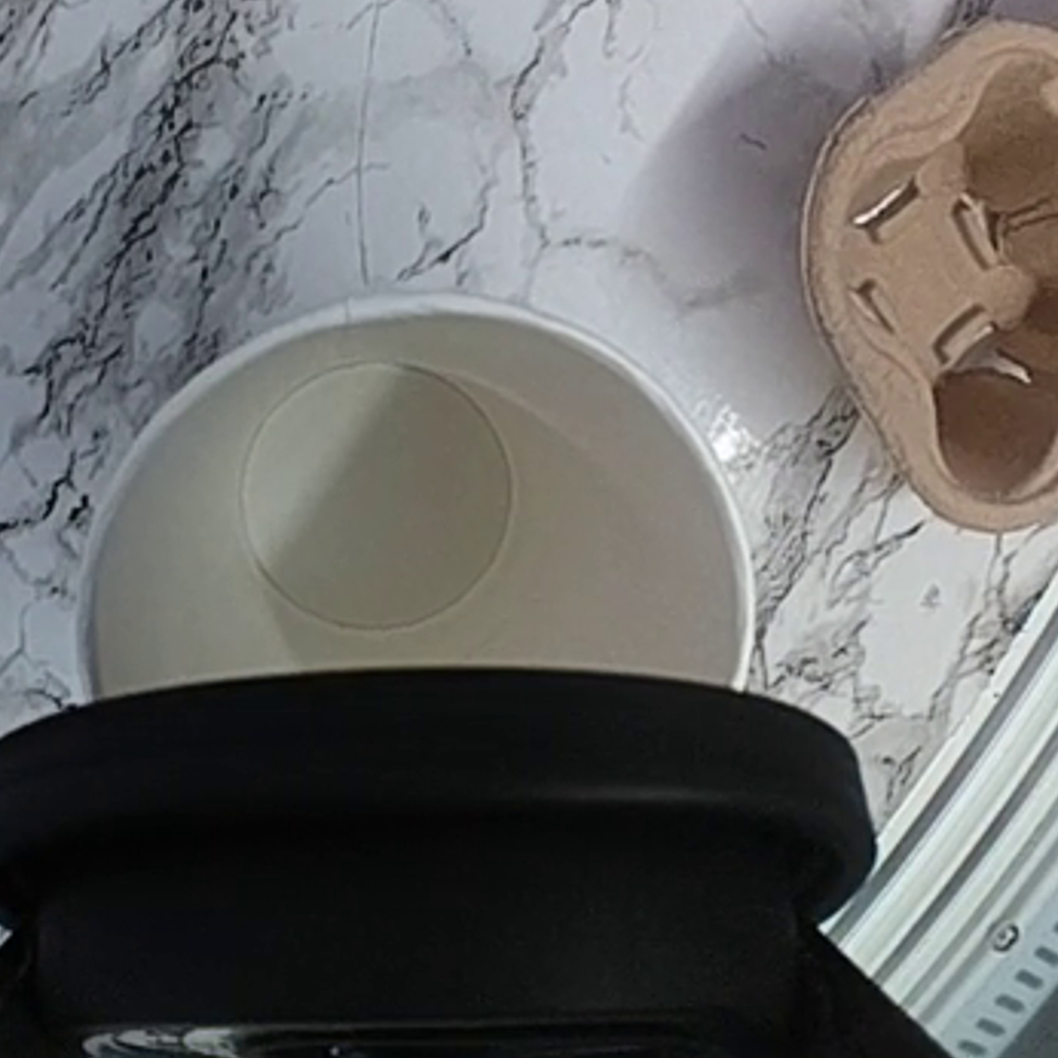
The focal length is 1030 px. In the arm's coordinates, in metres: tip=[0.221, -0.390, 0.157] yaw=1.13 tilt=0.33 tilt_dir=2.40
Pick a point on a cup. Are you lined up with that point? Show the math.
Cup: at (414, 481)
Spot straight below the gripper: (349, 608)
Error right in the picture ≈ 0.015 m
Error up in the picture ≈ 0.029 m
Picture right, in the arm's axes = (cos(yaw), sin(yaw)) = (cos(1.13), sin(1.13)) = (0.427, 0.904)
Picture up, in the arm's axes = (-sin(yaw), cos(yaw)) = (-0.904, 0.427)
Move = error right * picture right + error up * picture up = 0.015 * (0.427, 0.904) + 0.029 * (-0.904, 0.427) = (-0.020, 0.026) m
Target = tip + move = (0.221, -0.390) + (-0.020, 0.026) = (0.201, -0.364) m
Distance to move = sqrt((-0.020)^2 + 0.026^2) = 0.033 m
Lined up (within 0.02 m)? 0.033 >= 0.02, so no
